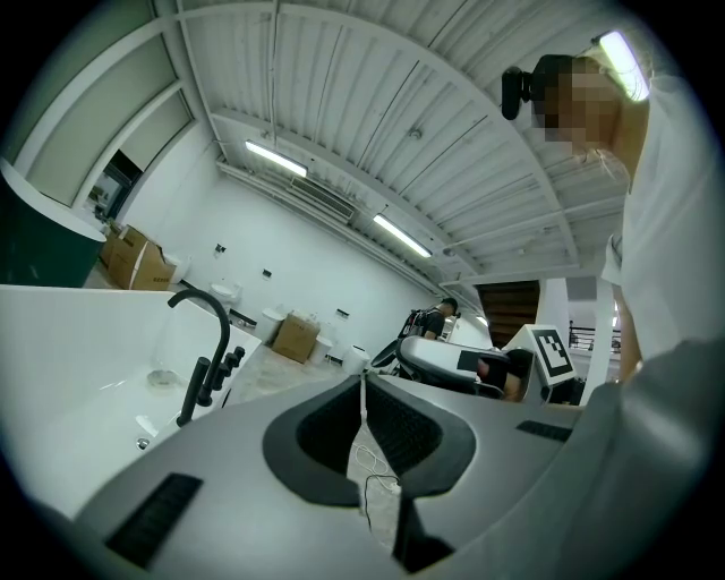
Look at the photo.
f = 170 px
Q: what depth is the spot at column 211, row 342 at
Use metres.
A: 0.882 m
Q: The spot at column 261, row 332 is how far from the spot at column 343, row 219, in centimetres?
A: 254.6 cm
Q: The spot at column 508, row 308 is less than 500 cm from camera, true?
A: Yes
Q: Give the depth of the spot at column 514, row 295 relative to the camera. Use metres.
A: 2.686 m
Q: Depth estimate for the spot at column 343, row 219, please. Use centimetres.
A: 322.2 cm
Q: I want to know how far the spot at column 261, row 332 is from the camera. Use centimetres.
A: 247.1 cm
